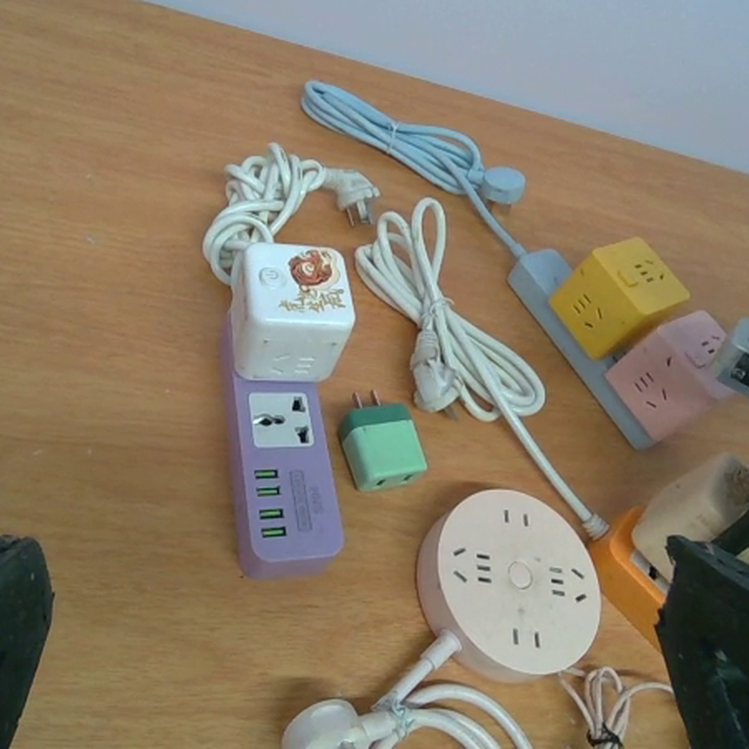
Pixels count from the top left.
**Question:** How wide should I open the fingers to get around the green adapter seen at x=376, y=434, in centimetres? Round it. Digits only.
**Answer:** 4

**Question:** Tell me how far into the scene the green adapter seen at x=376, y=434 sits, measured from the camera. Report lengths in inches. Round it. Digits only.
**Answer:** 15

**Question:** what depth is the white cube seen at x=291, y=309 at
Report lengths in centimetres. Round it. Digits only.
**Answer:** 33

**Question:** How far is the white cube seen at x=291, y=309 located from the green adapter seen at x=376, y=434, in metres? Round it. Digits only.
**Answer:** 0.10

